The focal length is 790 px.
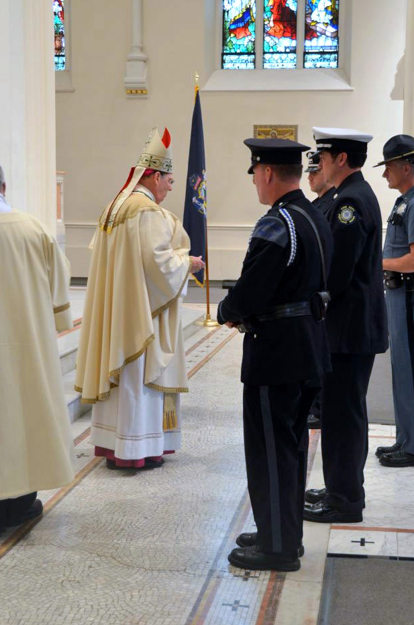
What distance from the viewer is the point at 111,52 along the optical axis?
12194mm

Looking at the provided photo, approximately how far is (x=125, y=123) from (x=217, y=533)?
32.1ft

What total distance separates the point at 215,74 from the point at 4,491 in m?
10.1

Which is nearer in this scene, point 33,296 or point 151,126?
point 33,296

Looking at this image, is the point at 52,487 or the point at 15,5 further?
the point at 15,5

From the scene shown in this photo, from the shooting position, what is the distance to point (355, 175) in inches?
137

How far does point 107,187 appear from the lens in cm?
1248

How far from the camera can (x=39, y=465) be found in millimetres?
3327

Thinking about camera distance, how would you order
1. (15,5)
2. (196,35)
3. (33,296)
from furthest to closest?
(196,35) → (15,5) → (33,296)

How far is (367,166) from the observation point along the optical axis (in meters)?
11.8

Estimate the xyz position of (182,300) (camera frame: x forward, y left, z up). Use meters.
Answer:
(10.72, 0.33, 0.16)

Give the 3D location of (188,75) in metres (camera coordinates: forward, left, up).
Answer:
(12.09, 0.29, 3.63)

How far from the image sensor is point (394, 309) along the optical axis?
170 inches

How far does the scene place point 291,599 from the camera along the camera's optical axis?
2.82m

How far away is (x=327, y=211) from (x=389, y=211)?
9.10 meters

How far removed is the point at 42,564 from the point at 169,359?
142cm

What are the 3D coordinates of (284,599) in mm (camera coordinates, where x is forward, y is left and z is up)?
(2826, -275, -1021)

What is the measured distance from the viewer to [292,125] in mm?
12025

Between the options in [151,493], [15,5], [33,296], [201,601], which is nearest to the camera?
[201,601]

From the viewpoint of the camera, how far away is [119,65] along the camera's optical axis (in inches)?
480

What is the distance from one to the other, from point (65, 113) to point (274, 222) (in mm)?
10322

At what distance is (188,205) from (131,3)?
517 cm
